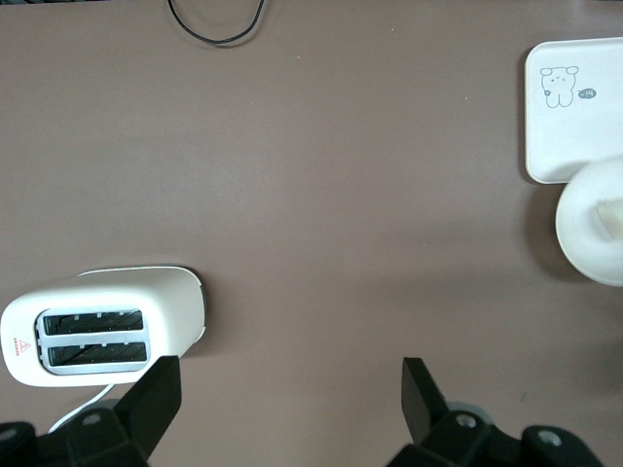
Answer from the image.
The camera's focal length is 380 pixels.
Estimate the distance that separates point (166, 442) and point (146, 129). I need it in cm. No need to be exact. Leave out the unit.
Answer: 54
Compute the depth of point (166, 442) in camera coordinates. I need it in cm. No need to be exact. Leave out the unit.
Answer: 66
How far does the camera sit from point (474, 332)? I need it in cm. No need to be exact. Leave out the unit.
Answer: 64
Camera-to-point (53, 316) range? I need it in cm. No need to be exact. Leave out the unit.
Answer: 50
